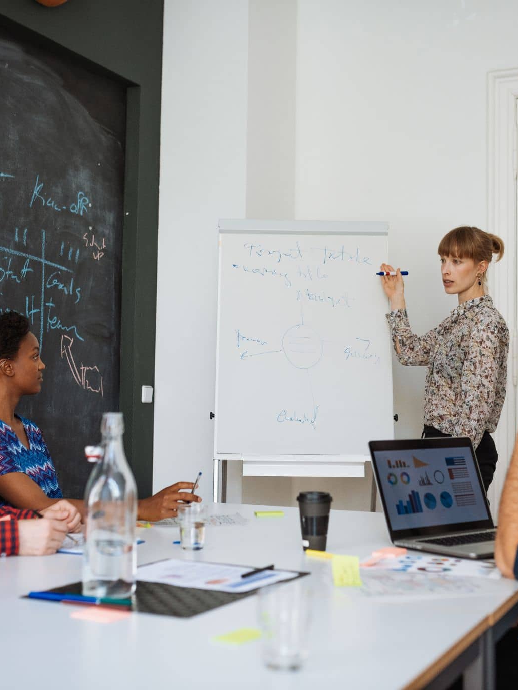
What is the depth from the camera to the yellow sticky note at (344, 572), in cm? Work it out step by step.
Edges: (346, 555), (346, 586)
Real size across the view ~ 5.3 cm
Apparent size = 586 - 555 = 31 px
Focal length ~ 830 px
Distance = focal length * real size / apparent size = 830 * 5.3 / 31 = 141.9 cm
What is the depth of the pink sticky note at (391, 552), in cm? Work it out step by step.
Edges: (371, 554), (407, 550)
Real size across the view ~ 7.2 cm
Apparent size = sqrt((407 - 371)**2 + (554 - 550)**2) = 36 px
Distance = focal length * real size / apparent size = 830 * 7.2 / 36 = 166.0 cm
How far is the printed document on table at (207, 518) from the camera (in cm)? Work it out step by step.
Edges: (153, 522), (247, 519)
Real size across the view ~ 23.9 cm
Apparent size = sqrt((247 - 153)**2 + (522 - 519)**2) = 94 px
Distance = focal length * real size / apparent size = 830 * 23.9 / 94 = 211.0 cm
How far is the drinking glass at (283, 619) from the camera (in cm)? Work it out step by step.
Edges: (286, 582), (286, 671)
Real size across the view ~ 10.2 cm
Apparent size = 671 - 582 = 89 px
Distance = focal length * real size / apparent size = 830 * 10.2 / 89 = 95.1 cm
